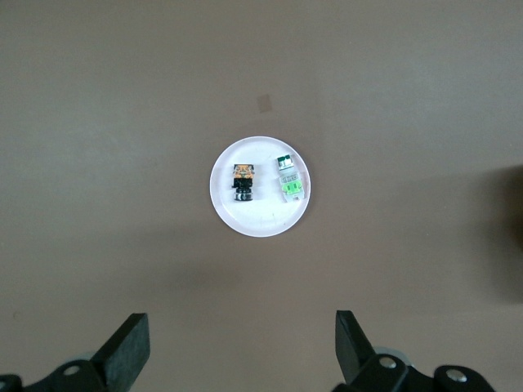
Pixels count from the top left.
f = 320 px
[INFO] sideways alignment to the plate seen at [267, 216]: 16 millimeters right
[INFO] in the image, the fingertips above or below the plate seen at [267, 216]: below
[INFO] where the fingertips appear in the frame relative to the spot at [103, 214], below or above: below
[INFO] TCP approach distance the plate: 436 millimeters
